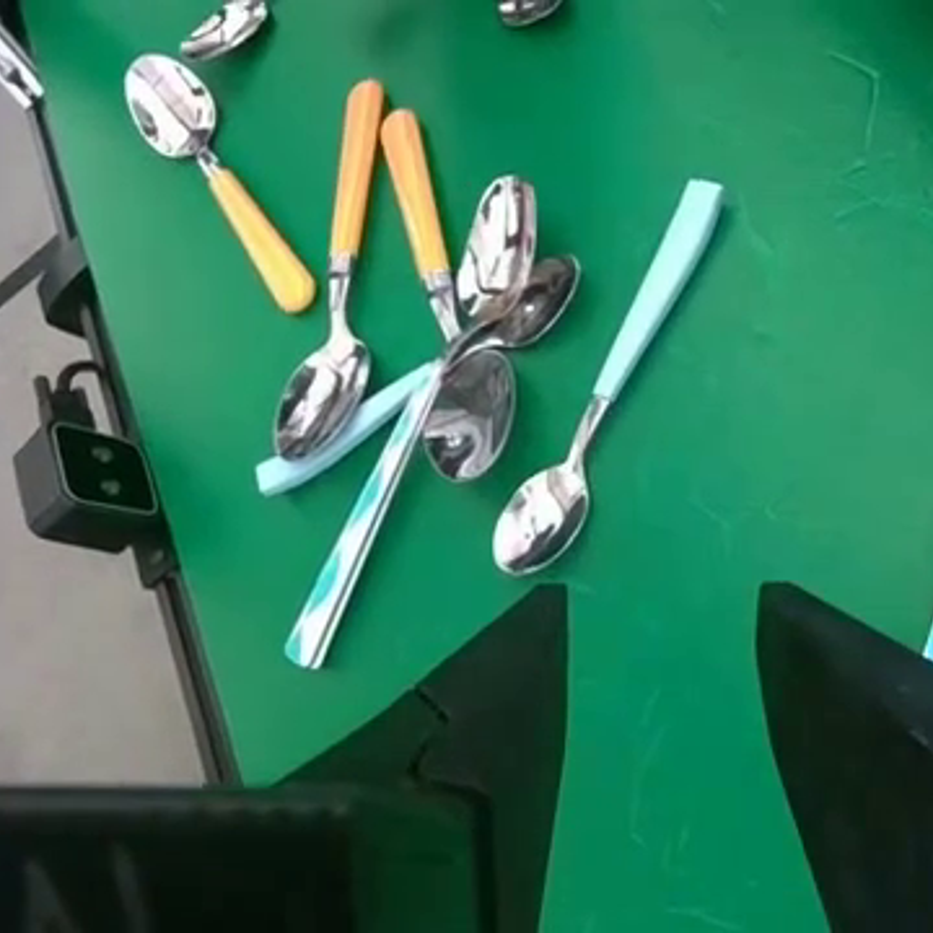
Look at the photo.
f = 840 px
Compared with the left side of the image, does the right side show less or more of the light-blue handle located at <688, 234>? more
Which side of the image, right or left, is farther from the light-blue handle located at <688, 234>? left
If the teal-and-white patterned handle located at <335, 581> slid a bit leftward in the camera's view, would the room between it and the gripper become larger or smaller? larger
Trimming the picture strip by strip from its bottom, does the light-blue handle located at <688, 234> survive longer than the teal-and-white patterned handle located at <335, 581>? yes
Which is safer from a crop that removes the bottom part of the photo, the light-blue handle located at <688, 234> or the teal-and-white patterned handle located at <335, 581>? the light-blue handle
